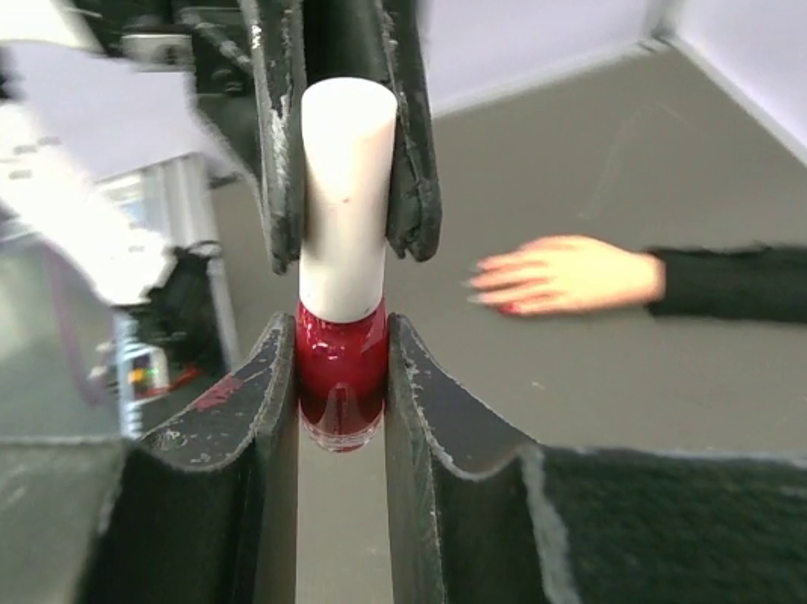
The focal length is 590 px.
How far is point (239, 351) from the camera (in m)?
0.66
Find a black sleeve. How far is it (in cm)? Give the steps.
Pixel: (795, 286)
Endpoints: (747, 248), (747, 319)
Span in the image = 319 − 248 = 71 px
Physical span ≈ 7.1 cm
Depth = focal length × physical span / span in the image = 590 × 7.1 / 71 = 59.0 cm
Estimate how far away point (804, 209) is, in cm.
66.6
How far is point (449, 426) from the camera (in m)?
0.08
